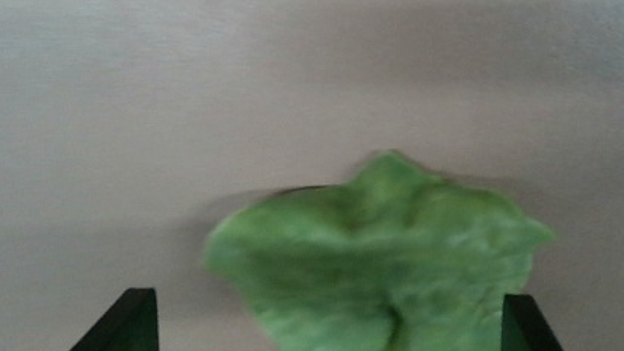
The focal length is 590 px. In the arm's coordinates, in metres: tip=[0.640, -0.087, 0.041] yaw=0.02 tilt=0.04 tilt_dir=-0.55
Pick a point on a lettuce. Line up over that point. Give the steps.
Lettuce: pixel (386, 298)
Going straight down, the gripper lands at: (334, 269)
Error right in the image ≈ 0.018 m
Error up in the image ≈ -0.013 m
Image right, in the arm's axes = (cos(yaw), sin(yaw)) = (cos(0.02), sin(0.02)) = (1.000, 0.020)
Image up, in the arm's axes = (-sin(yaw), cos(yaw)) = (-0.020, 1.000)
Move = error right × image right + error up × image up = 0.018 × (1.000, 0.020) + (-0.013) × (-0.020, 1.000) = (0.018, -0.013) m
New position = tip + move = (0.640, -0.087) + (0.018, -0.013) = (0.658, -0.100) m
Length of the move = √(0.018² + (-0.013)²) = 0.022 m
Lined up before the move (within 0.02 m)? 0.022 ≥ 0.02, so no
